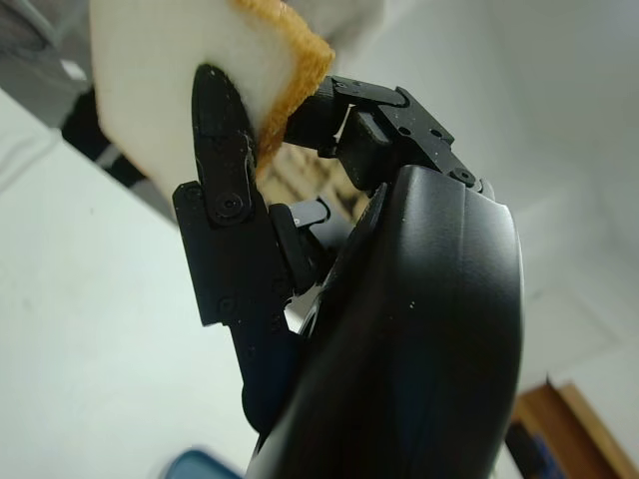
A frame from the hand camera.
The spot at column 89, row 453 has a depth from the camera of 0.26m.
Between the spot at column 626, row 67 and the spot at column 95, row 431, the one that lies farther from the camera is the spot at column 626, row 67.
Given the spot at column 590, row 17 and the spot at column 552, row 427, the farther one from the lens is the spot at column 552, row 427.
